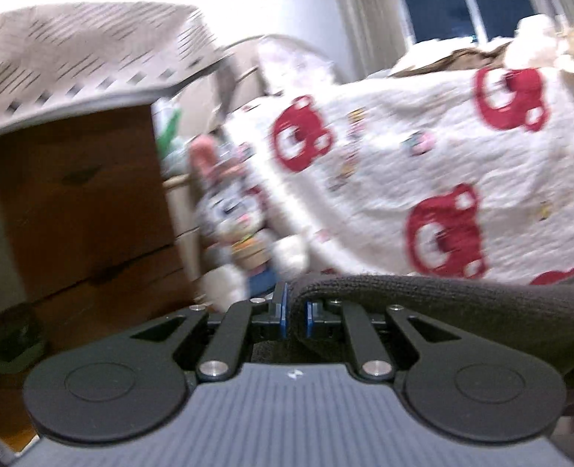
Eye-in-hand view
Say the depth of the spot at [495, 100]. (in millimeters)
Answer: approximately 431 millimeters
Please tell me the depth of the spot at [155, 69] as seen from the camera. (in millimeters)
Answer: approximately 310 millimeters
For this image, is the camera closer to the spot at [394, 246] or not, when compared with the spot at [223, 31]? Reply YES or NO.
Answer: YES
How far off is the spot at [190, 39] from whoever took this picture in millimeters?
Answer: approximately 339 millimeters
distance from camera to the spot at [233, 141] in millimeters?
Answer: approximately 935 millimeters
What distance is the spot at [108, 280] from the camera at in millimeters?
Answer: approximately 426 millimeters
How far apart are the spot at [394, 246] and the spot at [108, 280] in real space, point to point in millimeters?
Answer: approximately 660 millimeters
Could you work out the distance between the spot at [233, 141] and the spot at [155, 69] in millimeters?
Answer: approximately 633 millimeters
